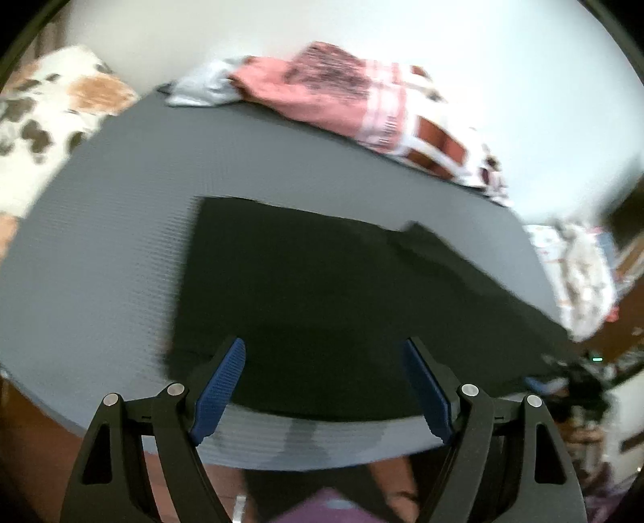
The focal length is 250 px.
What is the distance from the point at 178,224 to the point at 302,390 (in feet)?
0.673

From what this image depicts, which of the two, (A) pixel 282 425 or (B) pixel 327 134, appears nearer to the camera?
(A) pixel 282 425

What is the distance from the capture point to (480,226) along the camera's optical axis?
1.571 feet

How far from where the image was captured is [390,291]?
260 mm

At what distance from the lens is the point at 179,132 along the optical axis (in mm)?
305

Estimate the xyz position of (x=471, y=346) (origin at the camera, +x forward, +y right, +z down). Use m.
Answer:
(0.271, 0.193, 0.099)

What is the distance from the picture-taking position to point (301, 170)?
1.126 feet

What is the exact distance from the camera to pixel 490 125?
20.87 inches

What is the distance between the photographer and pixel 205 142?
0.310 m

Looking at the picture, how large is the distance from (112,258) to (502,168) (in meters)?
1.031

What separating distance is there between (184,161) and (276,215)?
0.168 meters

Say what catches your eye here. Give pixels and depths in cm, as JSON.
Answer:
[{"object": "grey textured mat", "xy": [121, 225], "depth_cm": 20.0}, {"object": "pants", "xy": [322, 298], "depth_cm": 23.1}, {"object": "pale grey cloth", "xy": [205, 85], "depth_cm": 33.9}, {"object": "pink printed towel", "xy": [334, 93], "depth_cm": 37.2}]

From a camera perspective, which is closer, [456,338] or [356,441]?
[356,441]

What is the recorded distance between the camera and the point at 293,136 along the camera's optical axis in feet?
1.281

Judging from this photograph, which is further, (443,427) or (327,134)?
(327,134)

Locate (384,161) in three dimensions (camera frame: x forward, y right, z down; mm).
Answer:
(453, 125, -222)

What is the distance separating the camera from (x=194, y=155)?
0.944 feet

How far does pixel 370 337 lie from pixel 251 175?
248mm
